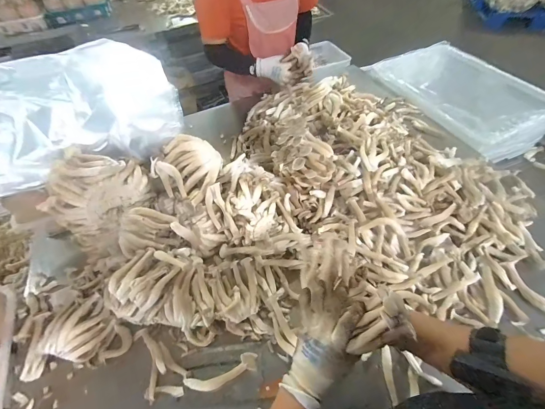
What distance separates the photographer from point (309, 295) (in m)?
0.447

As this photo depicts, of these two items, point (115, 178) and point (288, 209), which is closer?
point (115, 178)

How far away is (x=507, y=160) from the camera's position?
1142 mm

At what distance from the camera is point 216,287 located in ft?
1.935

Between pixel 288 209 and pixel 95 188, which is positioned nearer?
pixel 95 188

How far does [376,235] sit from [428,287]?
0.163 m

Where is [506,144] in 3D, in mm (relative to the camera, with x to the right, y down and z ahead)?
(911, -233, 1068)

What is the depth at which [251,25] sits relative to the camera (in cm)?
98.7

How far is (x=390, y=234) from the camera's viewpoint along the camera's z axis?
0.682 meters

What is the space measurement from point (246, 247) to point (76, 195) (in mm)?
390

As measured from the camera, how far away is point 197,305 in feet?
1.884

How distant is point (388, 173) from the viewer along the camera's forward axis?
2.293 ft

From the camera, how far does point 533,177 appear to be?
1186mm

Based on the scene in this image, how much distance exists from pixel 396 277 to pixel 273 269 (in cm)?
28.6

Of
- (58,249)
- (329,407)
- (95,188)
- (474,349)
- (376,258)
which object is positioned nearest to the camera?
(474,349)

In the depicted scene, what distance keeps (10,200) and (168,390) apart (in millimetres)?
643

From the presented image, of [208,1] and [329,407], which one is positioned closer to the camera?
[329,407]

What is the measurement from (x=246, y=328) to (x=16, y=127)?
677 millimetres

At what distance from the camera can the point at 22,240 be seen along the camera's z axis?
1.012 meters

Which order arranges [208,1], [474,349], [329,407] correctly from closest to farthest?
[474,349]
[329,407]
[208,1]

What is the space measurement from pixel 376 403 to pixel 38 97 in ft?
3.247

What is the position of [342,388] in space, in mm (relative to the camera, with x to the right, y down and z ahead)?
(138, 364, 545)

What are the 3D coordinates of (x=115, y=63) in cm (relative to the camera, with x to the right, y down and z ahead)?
(-44.1, -39.4, 76.0)
